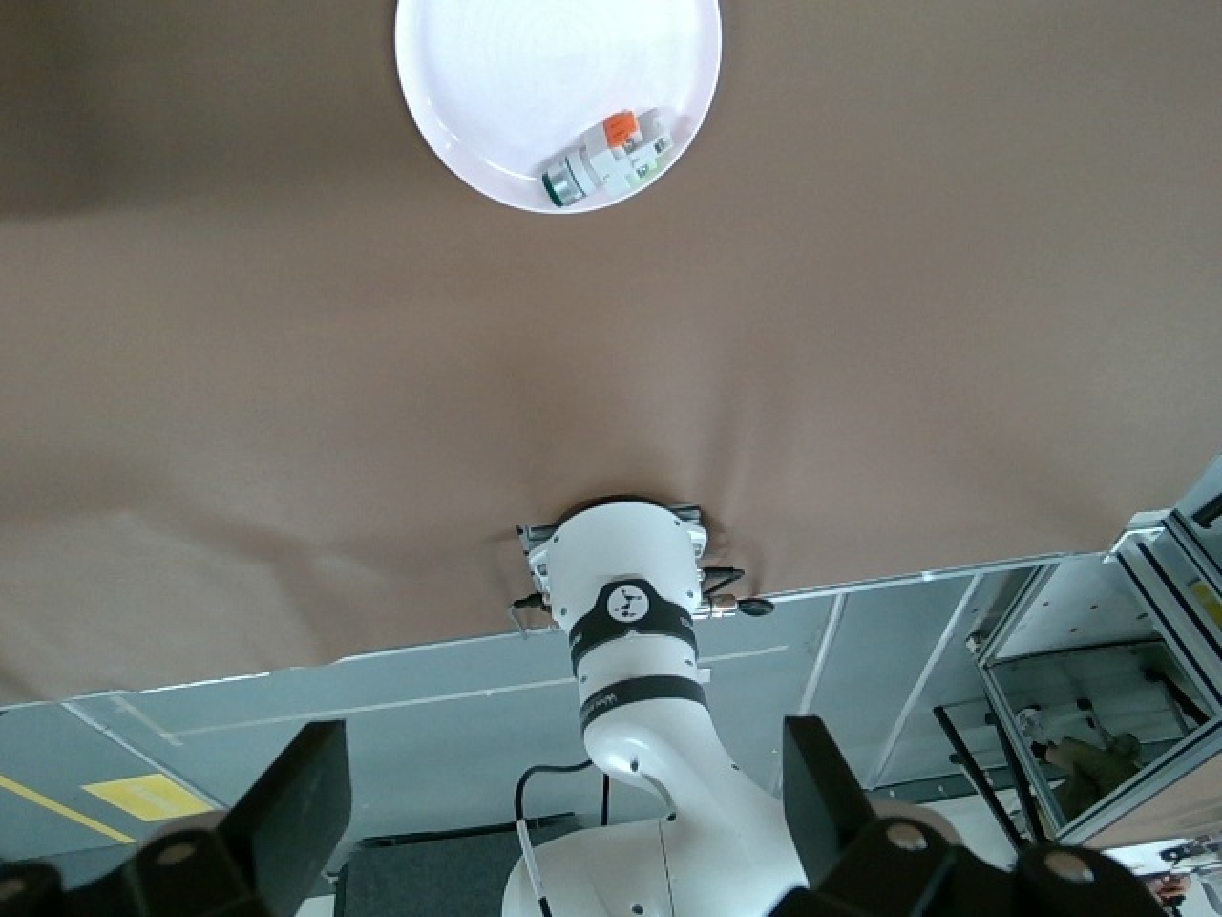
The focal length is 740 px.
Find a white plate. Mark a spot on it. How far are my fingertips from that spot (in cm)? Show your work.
Where the fingertips would meet: pixel (566, 730), depth: about 16.4 cm
White plate: pixel (506, 77), depth: about 43.5 cm
Forward = object depth - fingertip depth = 43.5 - 16.4 = 27.1 cm
Right of the fingertips: about -5.3 cm
Down from the fingertips: about -28.7 cm
Distance = sqrt(forward^2 + right^2 + down^2) = sqrt(27.1^2 + (-5.3)^2 + (-28.7)^2) = 39.8 cm
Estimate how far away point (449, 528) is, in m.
0.744
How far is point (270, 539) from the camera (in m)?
0.722
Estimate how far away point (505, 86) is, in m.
0.440
